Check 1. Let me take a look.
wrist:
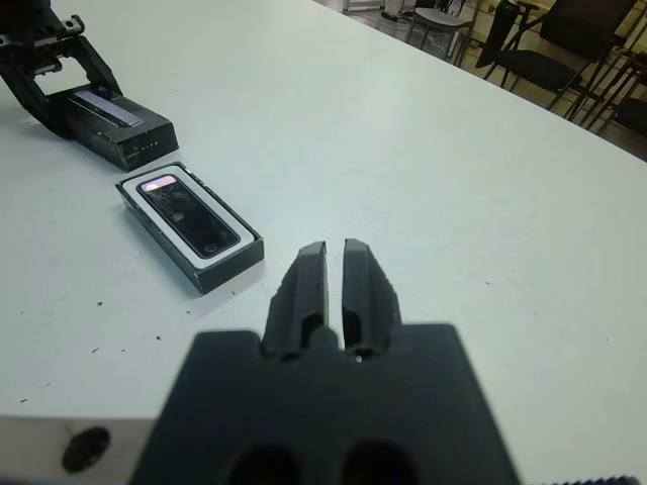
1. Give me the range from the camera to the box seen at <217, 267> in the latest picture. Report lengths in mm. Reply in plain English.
The camera is separated from the box seen at <217, 267> in the latest picture by 186 mm.
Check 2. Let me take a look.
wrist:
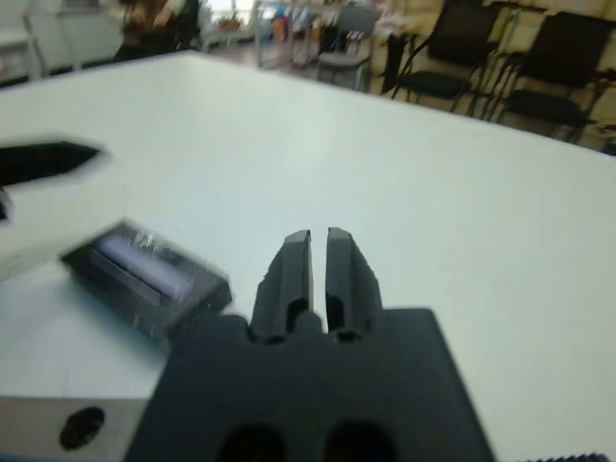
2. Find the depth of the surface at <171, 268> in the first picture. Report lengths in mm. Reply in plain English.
The surface at <171, 268> in the first picture sits 201 mm from the camera.
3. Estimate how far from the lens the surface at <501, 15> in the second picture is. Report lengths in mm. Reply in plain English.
From where the picture was taken, the surface at <501, 15> in the second picture is about 1788 mm away.
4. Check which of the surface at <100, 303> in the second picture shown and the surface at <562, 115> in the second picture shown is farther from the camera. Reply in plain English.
When the surface at <100, 303> in the second picture shown and the surface at <562, 115> in the second picture shown are compared by camera distance, the farther is the surface at <562, 115> in the second picture shown.
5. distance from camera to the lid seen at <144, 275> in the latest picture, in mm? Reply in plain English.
The lid seen at <144, 275> in the latest picture is at a depth of 194 mm.
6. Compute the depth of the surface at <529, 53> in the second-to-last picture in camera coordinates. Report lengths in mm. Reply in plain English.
The surface at <529, 53> in the second-to-last picture lies at roughly 1898 mm from the camera.
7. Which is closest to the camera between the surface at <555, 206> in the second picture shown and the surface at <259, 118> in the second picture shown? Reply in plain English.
Of the surface at <555, 206> in the second picture shown and the surface at <259, 118> in the second picture shown, the shallower in depth is the surface at <555, 206> in the second picture shown.
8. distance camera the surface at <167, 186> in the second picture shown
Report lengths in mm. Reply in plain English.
The distance between the lens and the surface at <167, 186> in the second picture shown is 316 mm.
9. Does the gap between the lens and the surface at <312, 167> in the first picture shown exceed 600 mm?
No.
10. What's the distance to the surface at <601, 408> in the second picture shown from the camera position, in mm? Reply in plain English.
The surface at <601, 408> in the second picture shown lies at roughly 161 mm from the camera.
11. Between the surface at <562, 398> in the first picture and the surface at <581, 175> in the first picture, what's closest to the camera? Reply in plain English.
Of the surface at <562, 398> in the first picture and the surface at <581, 175> in the first picture, the camera is closer to the surface at <562, 398> in the first picture.
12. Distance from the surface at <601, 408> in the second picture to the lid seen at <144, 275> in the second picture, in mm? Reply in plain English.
The real-world distance between the lid seen at <144, 275> in the second picture and the surface at <601, 408> in the second picture is approximately 296 mm.
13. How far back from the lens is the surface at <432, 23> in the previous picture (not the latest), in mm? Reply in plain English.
The distance from the camera to the surface at <432, 23> in the previous picture (not the latest) comes out to 2093 mm.
